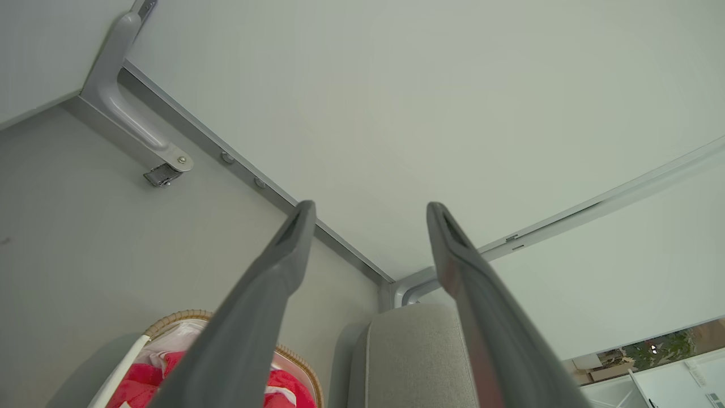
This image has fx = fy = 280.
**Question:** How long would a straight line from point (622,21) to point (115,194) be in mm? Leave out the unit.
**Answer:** 930

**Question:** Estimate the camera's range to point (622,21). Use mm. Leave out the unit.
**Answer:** 440

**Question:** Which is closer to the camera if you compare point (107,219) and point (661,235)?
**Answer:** point (107,219)

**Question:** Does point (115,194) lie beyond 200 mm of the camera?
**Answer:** Yes.

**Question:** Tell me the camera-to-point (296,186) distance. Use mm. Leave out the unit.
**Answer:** 713

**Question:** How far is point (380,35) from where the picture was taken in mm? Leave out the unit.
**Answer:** 489

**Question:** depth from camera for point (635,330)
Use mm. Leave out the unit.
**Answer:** 1103

